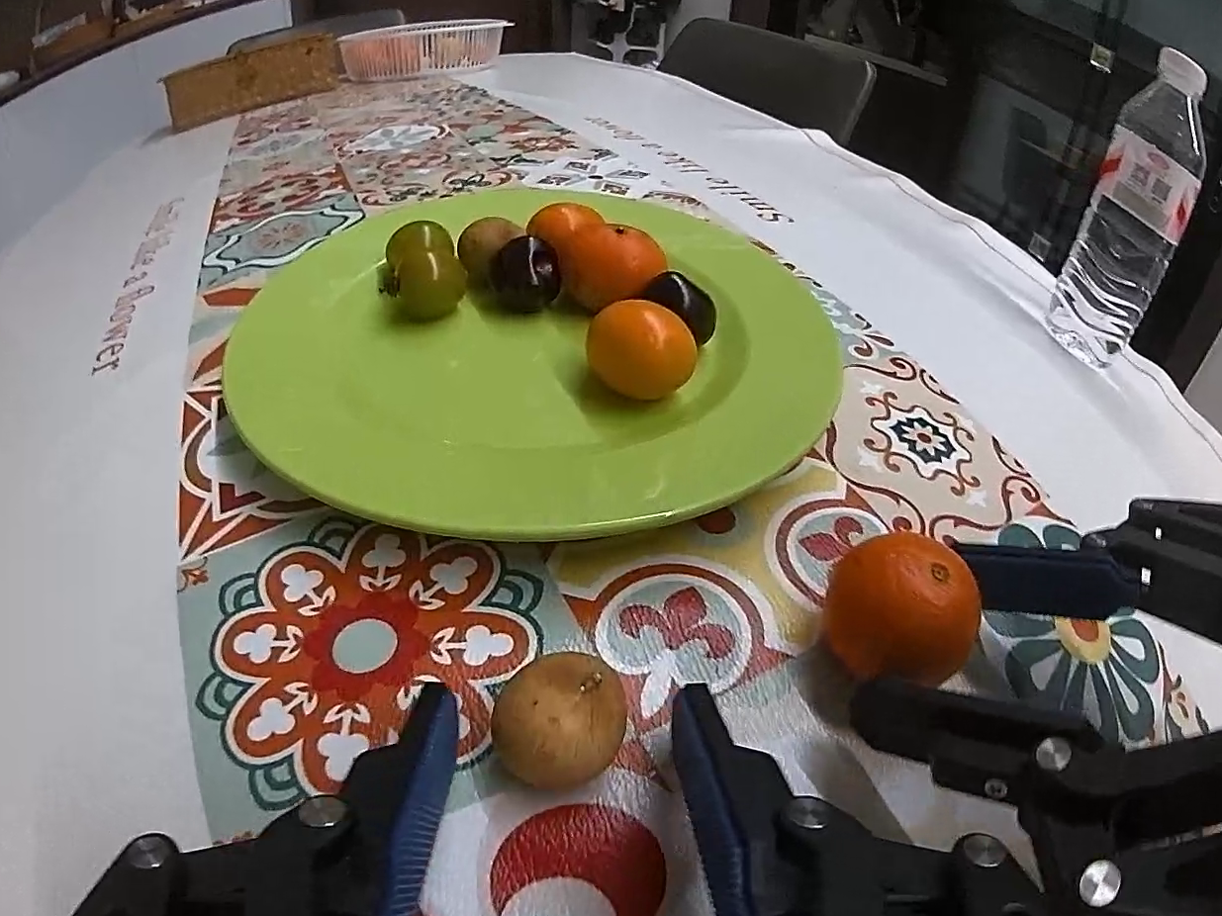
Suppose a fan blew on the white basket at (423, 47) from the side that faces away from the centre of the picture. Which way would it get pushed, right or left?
Right
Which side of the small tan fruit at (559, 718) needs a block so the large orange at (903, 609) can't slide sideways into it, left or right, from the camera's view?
Right
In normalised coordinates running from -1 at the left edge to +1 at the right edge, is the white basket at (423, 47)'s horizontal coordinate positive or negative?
Negative
